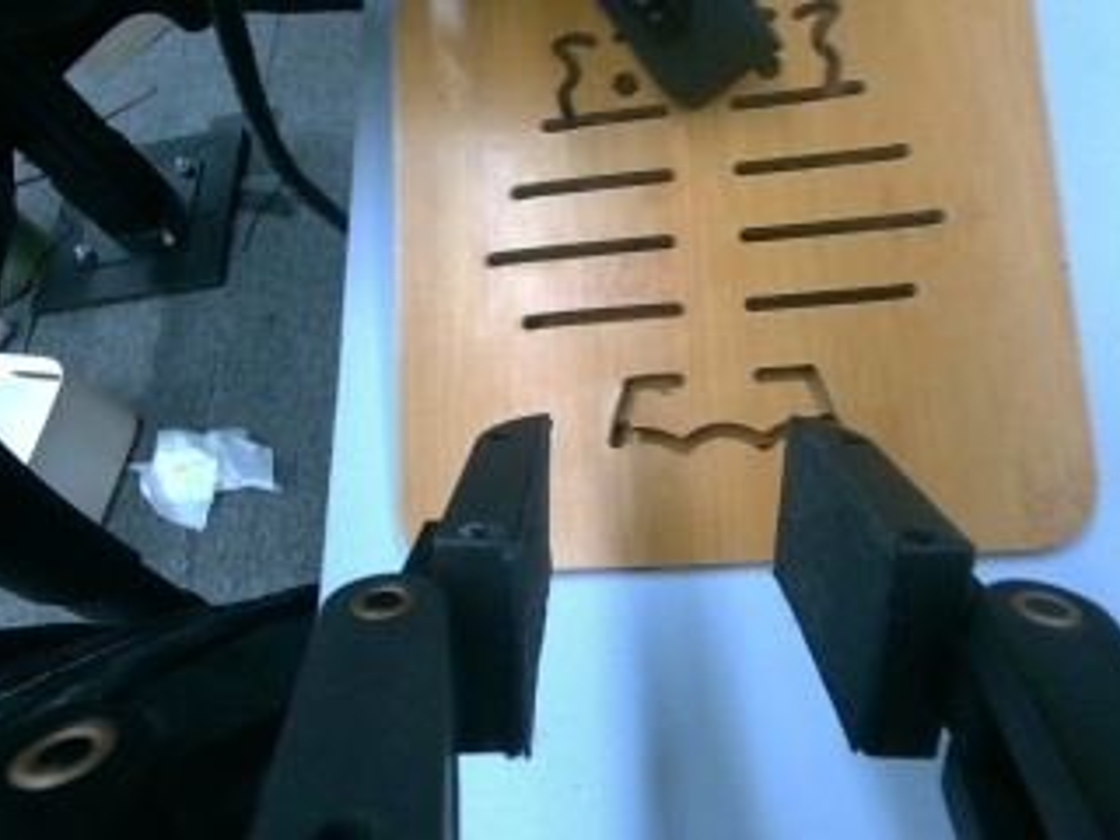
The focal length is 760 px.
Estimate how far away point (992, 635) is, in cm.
6.6
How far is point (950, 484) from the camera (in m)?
0.148
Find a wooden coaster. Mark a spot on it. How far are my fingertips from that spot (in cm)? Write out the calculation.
Where the fingertips would meet: pixel (651, 464), depth ≈ 11.2 cm
Wooden coaster: pixel (691, 274), depth ≈ 16.3 cm
Forward = object depth − fingertip depth = 16.3 − 11.2 = 5.1 cm
Right of the fingertips ≈ 1.3 cm
Down from the fingertips ≈ -3.8 cm
Total distance = √(forward² + right² + down²) = √(5.1² + 1.3² + (-3.8)²) = 6.5 cm
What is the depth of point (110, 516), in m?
0.970
